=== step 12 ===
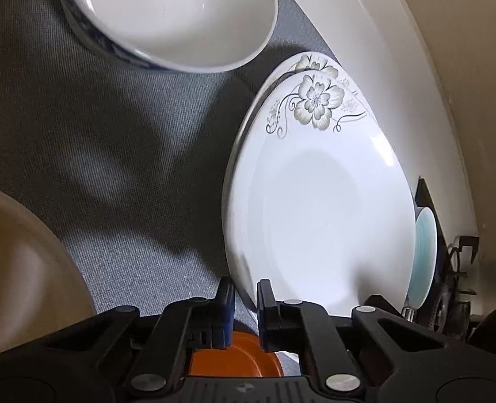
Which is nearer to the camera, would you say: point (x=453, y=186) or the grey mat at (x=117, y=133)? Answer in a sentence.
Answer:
Between the grey mat at (x=117, y=133) and point (x=453, y=186), the nearer to the camera turns out to be the grey mat at (x=117, y=133).
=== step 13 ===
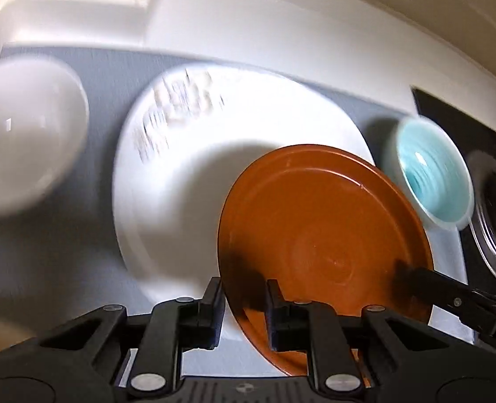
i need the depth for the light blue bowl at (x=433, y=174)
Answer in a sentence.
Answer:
The distance between the lens and the light blue bowl at (x=433, y=174) is 14.2 inches.
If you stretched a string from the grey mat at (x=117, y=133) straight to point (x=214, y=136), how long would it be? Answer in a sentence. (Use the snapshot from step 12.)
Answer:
The vector from the grey mat at (x=117, y=133) to point (x=214, y=136) has a length of 2.5 inches.
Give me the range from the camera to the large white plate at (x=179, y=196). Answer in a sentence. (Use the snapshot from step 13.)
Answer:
The large white plate at (x=179, y=196) appears at a camera distance of 10.1 inches.
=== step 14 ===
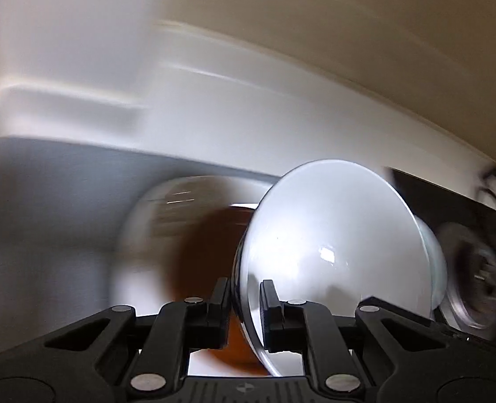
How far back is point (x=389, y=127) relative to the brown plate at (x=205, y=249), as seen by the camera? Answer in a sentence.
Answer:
Subtracting the depth of the brown plate at (x=205, y=249) from that of point (x=389, y=127) gives 8.4 inches.
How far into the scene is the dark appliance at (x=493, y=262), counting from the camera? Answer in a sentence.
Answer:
Measured from the camera, the dark appliance at (x=493, y=262) is 16.7 inches away.
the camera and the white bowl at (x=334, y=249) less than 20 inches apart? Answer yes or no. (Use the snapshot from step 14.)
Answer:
Yes.
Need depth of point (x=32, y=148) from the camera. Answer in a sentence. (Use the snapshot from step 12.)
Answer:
Point (x=32, y=148) sits 5.3 inches from the camera.
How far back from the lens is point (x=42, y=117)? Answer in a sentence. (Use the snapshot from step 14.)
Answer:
The estimated depth of point (x=42, y=117) from the camera is 10.8 inches.
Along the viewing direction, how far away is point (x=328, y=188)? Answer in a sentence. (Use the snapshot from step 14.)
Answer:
The distance between the lens and point (x=328, y=188) is 6.8 inches.
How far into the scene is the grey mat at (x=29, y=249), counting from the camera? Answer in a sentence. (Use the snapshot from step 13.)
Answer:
The z-distance from the camera to the grey mat at (x=29, y=249) is 8.4 inches.
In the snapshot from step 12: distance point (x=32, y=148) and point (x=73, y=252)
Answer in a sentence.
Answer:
Measured point to point, point (x=32, y=148) and point (x=73, y=252) are 2.2 inches apart.
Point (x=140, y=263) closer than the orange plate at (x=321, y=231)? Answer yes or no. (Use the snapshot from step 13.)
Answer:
No.
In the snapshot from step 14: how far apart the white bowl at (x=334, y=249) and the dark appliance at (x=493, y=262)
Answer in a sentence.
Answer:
The vector from the white bowl at (x=334, y=249) to the dark appliance at (x=493, y=262) has a length of 16.7 inches.
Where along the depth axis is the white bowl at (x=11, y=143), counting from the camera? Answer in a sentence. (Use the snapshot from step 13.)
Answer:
The white bowl at (x=11, y=143) has a depth from the camera of 9.1 inches.
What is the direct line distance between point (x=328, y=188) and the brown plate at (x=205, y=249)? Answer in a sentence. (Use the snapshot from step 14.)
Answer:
The segment joining point (x=328, y=188) and the brown plate at (x=205, y=249) has a length of 5.6 inches.
